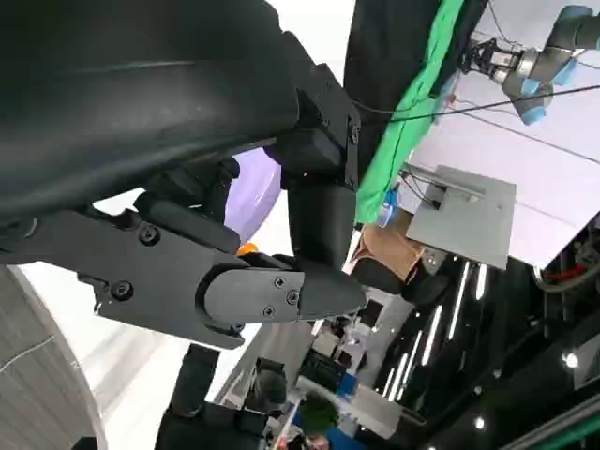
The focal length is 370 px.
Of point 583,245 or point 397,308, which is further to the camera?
point 397,308

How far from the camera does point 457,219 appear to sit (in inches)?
55.74

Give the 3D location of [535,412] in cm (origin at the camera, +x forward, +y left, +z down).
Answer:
(315.1, -199.4, 161.9)

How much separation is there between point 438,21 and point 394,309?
5414 millimetres

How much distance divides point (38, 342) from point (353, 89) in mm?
1251

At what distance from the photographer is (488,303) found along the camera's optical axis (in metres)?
5.034

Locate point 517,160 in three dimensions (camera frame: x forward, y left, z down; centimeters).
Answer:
(205.8, -119.1, -37.0)

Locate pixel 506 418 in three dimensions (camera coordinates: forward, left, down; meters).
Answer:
(3.446, -1.905, 1.824)

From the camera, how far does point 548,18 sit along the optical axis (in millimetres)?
1631

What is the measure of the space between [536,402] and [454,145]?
2470 mm

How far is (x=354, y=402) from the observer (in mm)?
5408

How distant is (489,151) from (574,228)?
632mm

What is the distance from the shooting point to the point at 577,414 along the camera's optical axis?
235.6 cm

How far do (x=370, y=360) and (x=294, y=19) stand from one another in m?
6.004

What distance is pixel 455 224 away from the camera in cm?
139.3

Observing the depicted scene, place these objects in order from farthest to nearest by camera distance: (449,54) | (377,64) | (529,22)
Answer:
(529,22) → (449,54) → (377,64)

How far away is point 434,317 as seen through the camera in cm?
553.2

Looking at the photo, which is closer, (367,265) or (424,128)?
(424,128)

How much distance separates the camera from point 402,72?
2.531 feet

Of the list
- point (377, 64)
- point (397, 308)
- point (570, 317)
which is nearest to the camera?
point (377, 64)

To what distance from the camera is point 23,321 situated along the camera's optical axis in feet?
3.609

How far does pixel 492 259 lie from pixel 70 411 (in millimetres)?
1740

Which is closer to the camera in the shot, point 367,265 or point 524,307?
point 367,265
